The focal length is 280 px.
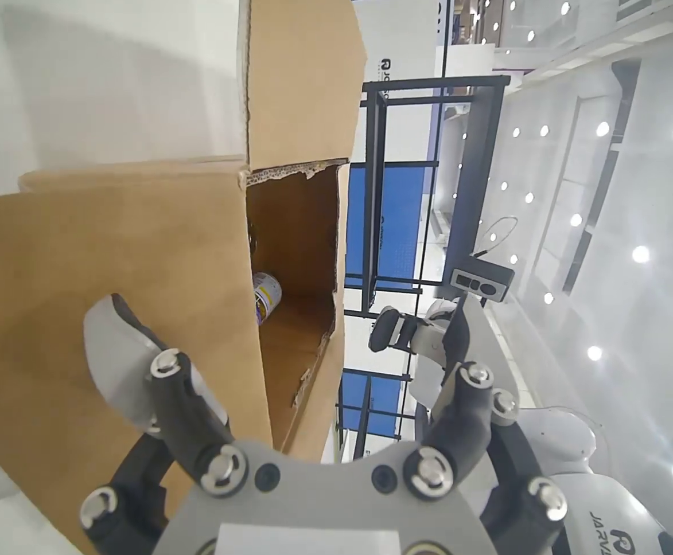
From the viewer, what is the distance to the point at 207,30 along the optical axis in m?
0.296

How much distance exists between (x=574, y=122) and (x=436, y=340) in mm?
5815

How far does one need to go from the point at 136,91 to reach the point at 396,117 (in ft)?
9.444

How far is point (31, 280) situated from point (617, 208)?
545.1cm

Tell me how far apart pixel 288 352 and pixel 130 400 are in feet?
0.883

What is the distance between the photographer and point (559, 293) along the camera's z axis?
4.535 metres

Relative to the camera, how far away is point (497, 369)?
3.49 inches

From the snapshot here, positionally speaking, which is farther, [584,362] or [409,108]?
[584,362]

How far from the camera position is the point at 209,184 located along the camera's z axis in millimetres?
107

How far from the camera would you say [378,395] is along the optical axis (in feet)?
10.617

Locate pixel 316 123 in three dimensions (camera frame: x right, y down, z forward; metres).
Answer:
(-0.013, -0.103, 0.184)

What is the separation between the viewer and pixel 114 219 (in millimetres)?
93

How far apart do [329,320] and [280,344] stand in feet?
0.279

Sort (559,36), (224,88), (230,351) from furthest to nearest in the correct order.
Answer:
(559,36), (224,88), (230,351)

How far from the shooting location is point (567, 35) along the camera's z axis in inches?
144.48

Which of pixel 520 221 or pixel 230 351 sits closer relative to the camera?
pixel 230 351

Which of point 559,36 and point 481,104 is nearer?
point 481,104

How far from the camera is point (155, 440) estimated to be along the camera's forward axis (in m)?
0.079

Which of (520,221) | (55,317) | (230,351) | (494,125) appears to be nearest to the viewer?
(55,317)

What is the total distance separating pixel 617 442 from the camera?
346.5 cm

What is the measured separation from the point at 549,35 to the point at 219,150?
609.2cm

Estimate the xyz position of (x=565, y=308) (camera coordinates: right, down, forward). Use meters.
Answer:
(3.745, 0.499, 4.438)

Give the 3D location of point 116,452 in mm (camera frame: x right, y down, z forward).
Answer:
(-106, 84, 120)
